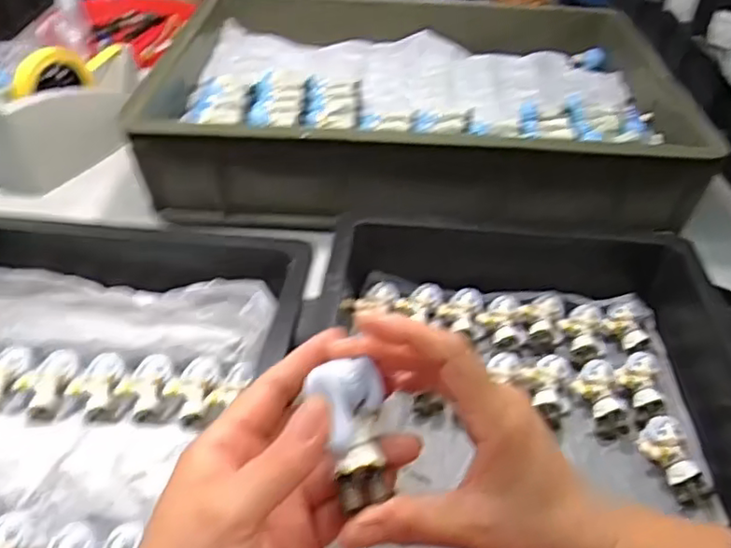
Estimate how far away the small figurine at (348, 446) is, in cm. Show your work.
Endpoints: (334, 360), (382, 502)
Real span ≈ 6.4 cm
Apparent span = √((382 − 334)² + (502 − 360)²) = 150 px
Focal length ≈ 620 px
Depth = focal length × real span ÷ apparent span = 620 × 6.4 ÷ 150 = 26.5 cm
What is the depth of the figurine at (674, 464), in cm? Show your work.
Endpoints: (647, 421), (704, 500)
Real span ≈ 7.1 cm
Apparent span = √((704 − 647)² + (500 − 421)²) = 97 px
Depth = focal length × real span ÷ apparent span = 620 × 7.1 ÷ 97 = 45.4 cm
